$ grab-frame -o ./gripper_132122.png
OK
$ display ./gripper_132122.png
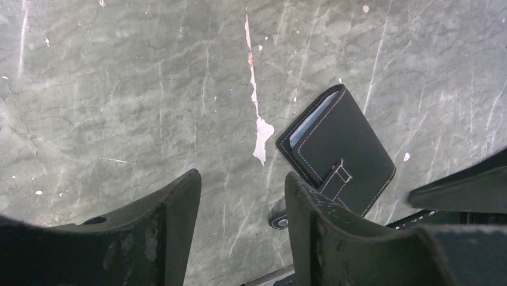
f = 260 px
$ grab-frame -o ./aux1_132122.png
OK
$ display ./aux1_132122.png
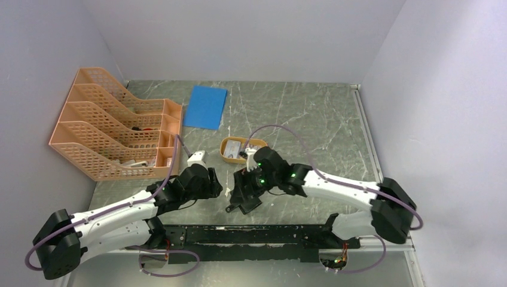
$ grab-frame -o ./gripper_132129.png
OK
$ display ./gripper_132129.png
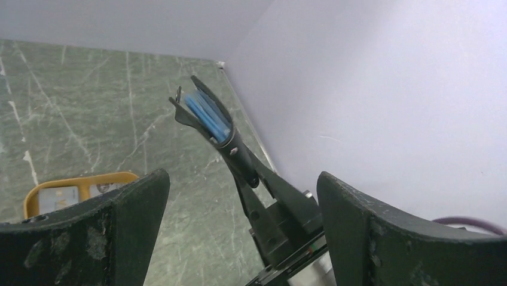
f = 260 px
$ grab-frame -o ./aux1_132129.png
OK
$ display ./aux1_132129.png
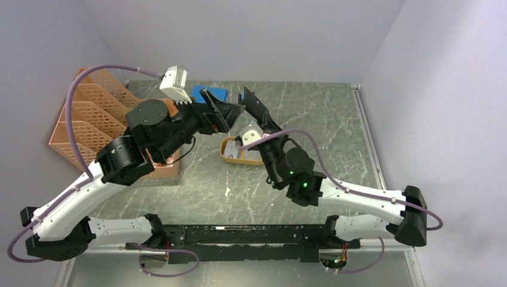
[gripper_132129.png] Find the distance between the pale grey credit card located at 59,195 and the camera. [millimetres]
448 millimeters.
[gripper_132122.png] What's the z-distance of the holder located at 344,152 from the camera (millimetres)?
218 millimeters.
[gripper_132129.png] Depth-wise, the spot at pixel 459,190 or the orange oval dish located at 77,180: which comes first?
The orange oval dish located at 77,180.
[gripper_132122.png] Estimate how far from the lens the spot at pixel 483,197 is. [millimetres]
146 millimeters.
